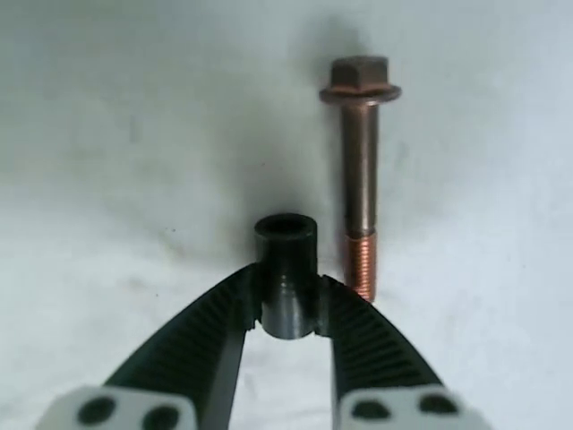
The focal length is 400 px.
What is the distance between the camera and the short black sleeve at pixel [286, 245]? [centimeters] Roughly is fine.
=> 12
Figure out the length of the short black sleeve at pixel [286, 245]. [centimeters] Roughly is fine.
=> 4
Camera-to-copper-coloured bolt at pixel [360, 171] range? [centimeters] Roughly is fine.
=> 13
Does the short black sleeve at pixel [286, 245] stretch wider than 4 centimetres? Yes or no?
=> no
